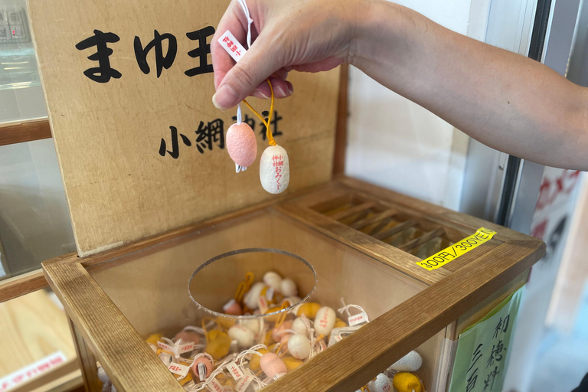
Along the camera's viewing axis, the yellow price sticker at 457,249 is 17.3 in out.
Along the camera's viewing axis, the white cocoon charm at 274,169 is 14.8 in out.
Along the camera's viewing axis, the pink cocoon charm at 241,145 is 14.5 in out.
Along the camera's viewing axis, the spot at pixel 104,39 is 15.8 in out.
Along the camera's viewing axis, the spot at pixel 141,149 is 17.2 in out.
Along the camera's viewing axis, the spot at pixel 299,47 is 13.9 in out.
